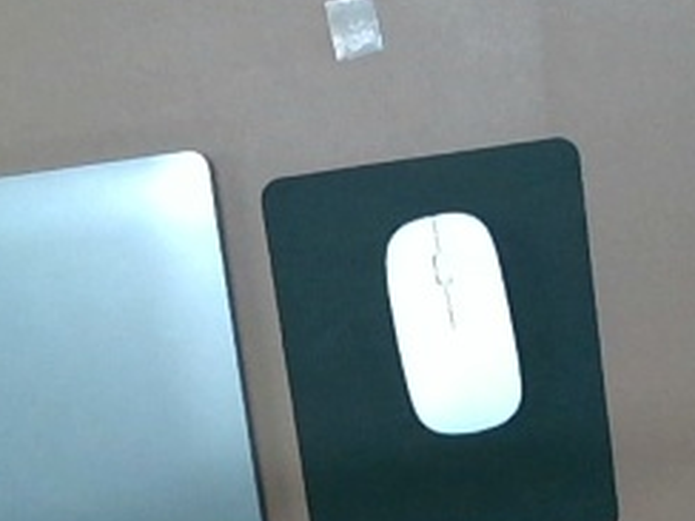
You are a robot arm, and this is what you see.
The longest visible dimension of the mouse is 113 mm.
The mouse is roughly 59 mm across.
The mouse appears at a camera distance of 576 mm.
